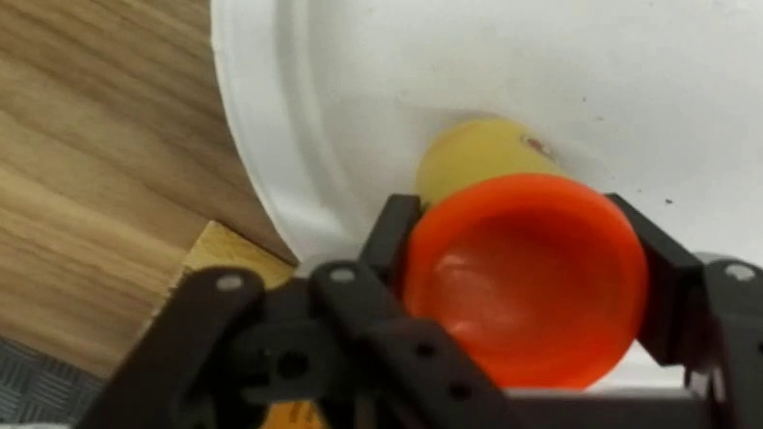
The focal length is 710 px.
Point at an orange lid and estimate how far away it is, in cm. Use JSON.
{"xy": [523, 254], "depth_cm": 15.2}
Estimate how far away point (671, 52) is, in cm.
17.7
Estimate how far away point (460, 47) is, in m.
0.181
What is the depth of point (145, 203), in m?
0.213
